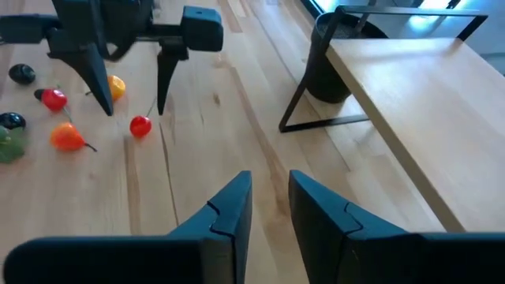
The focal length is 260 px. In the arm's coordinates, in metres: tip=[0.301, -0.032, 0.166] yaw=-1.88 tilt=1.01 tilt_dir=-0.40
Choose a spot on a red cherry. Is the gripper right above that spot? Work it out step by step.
Red cherry: pixel (140, 125)
Where the gripper would land: (235, 268)
Error right in the image ~ -0.120 m
Error up in the image ~ 0.144 m
Image right, in the arm's axes = (cos(yaw), sin(yaw)) = (cos(-1.88), sin(-1.88)) = (-0.304, -0.953)
Image up, in the arm's axes = (-sin(yaw), cos(yaw)) = (0.953, -0.304)
Move = error right * image right + error up * image up = -0.120 * (-0.304, -0.953) + 0.144 * (0.953, -0.304) = (0.174, 0.071) m
Target = tip + move = (0.301, -0.032) + (0.174, 0.071) = (0.475, 0.039) m
Distance to move = sqrt(0.174**2 + 0.071**2) = 0.188 m
Lined up (within 0.02 m)? 0.188 >= 0.02, so no
